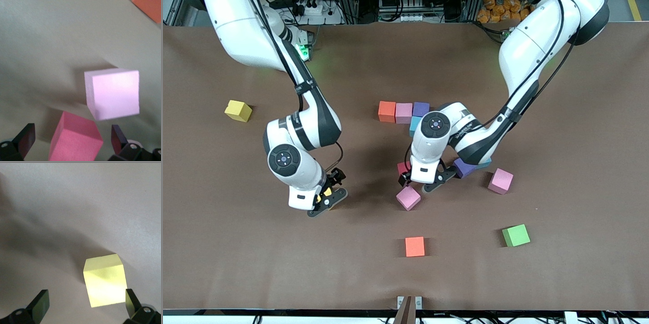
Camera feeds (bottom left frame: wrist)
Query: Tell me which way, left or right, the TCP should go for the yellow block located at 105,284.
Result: Right
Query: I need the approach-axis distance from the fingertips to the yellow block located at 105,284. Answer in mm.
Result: 29 mm
